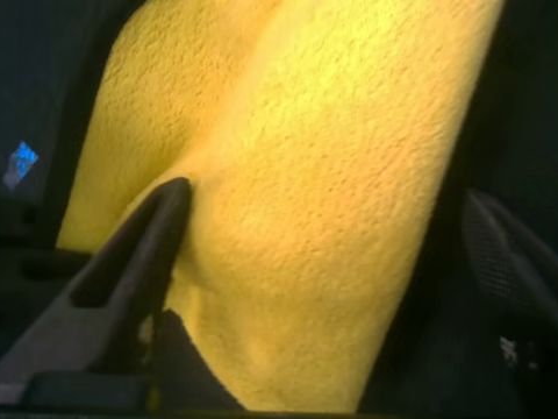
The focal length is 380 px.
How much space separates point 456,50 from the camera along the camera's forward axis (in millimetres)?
99

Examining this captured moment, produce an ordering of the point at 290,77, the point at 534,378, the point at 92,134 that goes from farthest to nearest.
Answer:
the point at 92,134
the point at 290,77
the point at 534,378

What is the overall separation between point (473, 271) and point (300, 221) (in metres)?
0.06

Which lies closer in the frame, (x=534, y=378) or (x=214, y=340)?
(x=534, y=378)

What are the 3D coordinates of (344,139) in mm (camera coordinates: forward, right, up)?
(105, 18, 20)

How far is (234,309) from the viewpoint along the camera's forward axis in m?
0.12

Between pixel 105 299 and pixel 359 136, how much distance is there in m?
0.07

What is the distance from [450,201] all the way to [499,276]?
3.2cm

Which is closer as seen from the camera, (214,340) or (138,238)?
(138,238)

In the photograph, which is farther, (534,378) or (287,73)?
(287,73)

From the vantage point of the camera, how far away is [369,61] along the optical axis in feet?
0.34

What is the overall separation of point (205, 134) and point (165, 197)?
2.8cm

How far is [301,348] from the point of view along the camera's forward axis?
0.374 feet

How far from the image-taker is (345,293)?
10.9cm

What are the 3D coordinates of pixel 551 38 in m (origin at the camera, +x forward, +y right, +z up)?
(0.117, 0.087, 0.054)

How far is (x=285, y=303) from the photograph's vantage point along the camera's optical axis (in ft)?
0.37

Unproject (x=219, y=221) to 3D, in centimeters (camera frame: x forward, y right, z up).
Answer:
(11.6, -1.8, -0.4)

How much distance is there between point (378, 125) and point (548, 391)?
0.07 meters

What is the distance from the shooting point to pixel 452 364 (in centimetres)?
12.2

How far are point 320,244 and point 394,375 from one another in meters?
0.06

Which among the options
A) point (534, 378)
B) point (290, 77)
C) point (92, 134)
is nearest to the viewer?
point (534, 378)

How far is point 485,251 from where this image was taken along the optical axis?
10.5 centimetres

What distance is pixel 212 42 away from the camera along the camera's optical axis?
125mm
